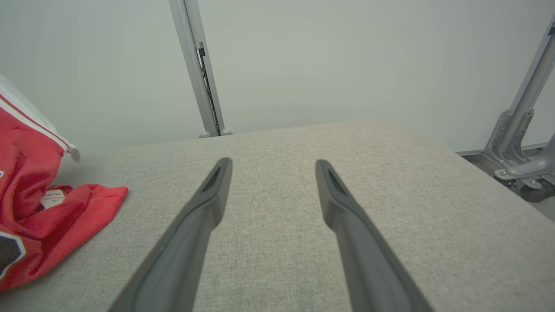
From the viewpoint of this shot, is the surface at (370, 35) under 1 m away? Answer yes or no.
yes

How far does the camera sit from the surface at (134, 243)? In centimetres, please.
20 cm

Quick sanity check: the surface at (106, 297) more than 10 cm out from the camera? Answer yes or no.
yes

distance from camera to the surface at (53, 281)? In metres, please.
0.17 m

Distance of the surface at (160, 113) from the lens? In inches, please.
25 in

